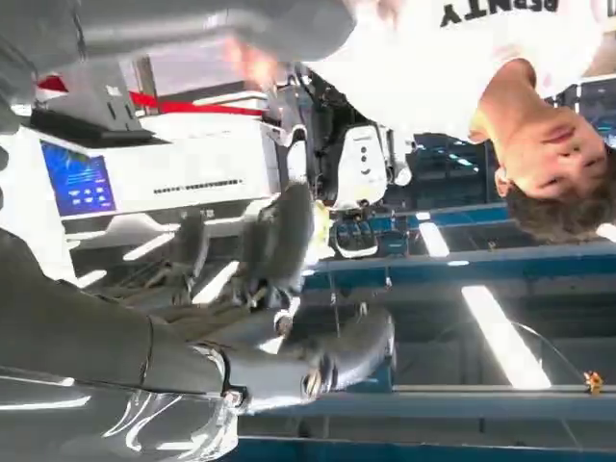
Please compute the straight-line distance between point (376, 154) and point (329, 205).
(A) 0.09 meters (B) 0.65 meters (C) 0.33 meters (D) 0.17 meters
Answer: (C)
how far between point (355, 119) and point (360, 205)
(A) 0.81 meters (B) 0.41 meters
Answer: (B)
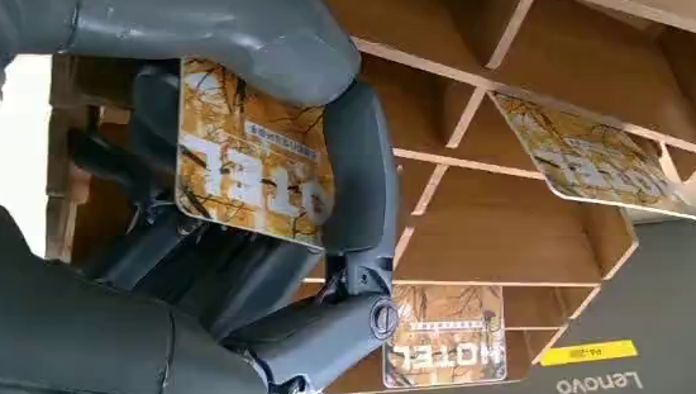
Please compute the straight-line distance between point (524, 212) and point (422, 375).
(A) 0.15 meters (B) 0.26 meters (C) 0.47 meters (D) 0.08 meters
Answer: (D)
how far between point (434, 326) and point (668, 357)
(A) 0.56 meters (B) 0.29 meters
Answer: (B)
